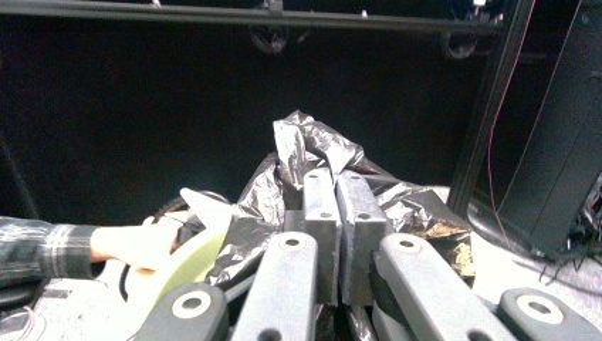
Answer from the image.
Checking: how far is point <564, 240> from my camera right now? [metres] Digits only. 1.37
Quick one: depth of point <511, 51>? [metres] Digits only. 1.27
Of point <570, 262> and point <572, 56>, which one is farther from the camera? point <570, 262>
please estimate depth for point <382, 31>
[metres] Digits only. 1.21
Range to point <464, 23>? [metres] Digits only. 1.21
